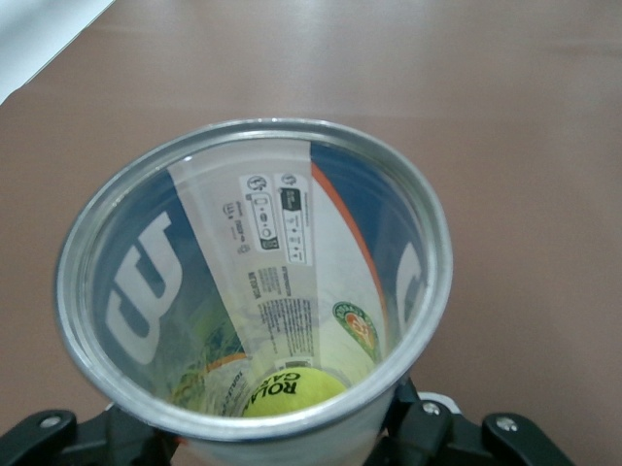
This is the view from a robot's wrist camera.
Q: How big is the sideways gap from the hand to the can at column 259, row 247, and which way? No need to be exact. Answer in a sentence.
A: I'd say 11 mm left.
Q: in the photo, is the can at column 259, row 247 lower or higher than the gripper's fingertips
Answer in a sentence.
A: The can at column 259, row 247 is higher in the photo.
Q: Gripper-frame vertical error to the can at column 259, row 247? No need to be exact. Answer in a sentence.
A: Move 59 mm up.
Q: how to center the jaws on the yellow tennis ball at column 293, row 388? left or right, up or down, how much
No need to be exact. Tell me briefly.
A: About 1 mm right and 7 mm down.
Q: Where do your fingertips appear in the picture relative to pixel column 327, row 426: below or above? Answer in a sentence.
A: The fingertips appear above pixel column 327, row 426 in the picture.
